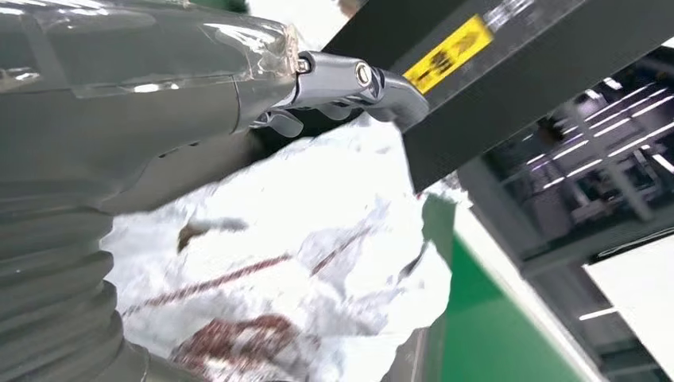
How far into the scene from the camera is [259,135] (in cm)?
33.0
